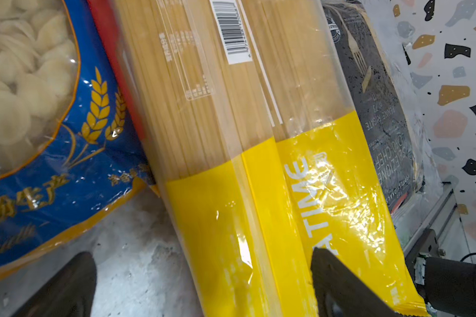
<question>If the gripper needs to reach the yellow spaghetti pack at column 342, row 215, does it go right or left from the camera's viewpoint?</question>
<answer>right</answer>
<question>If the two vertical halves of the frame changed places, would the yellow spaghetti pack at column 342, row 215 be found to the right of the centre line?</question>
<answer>no</answer>
